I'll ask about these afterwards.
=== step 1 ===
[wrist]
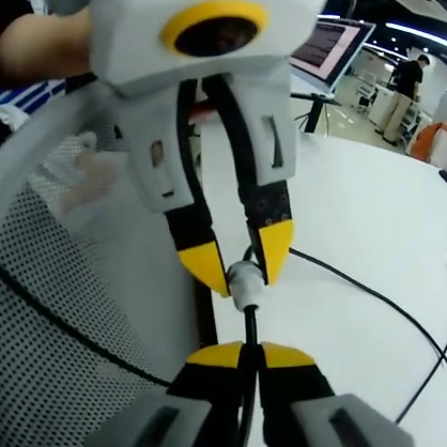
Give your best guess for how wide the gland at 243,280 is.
0.020 metres
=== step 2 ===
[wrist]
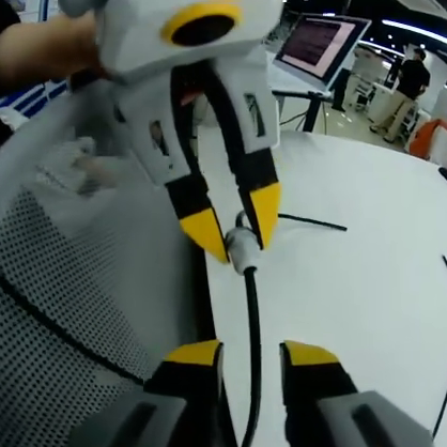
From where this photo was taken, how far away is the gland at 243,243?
0.145 metres
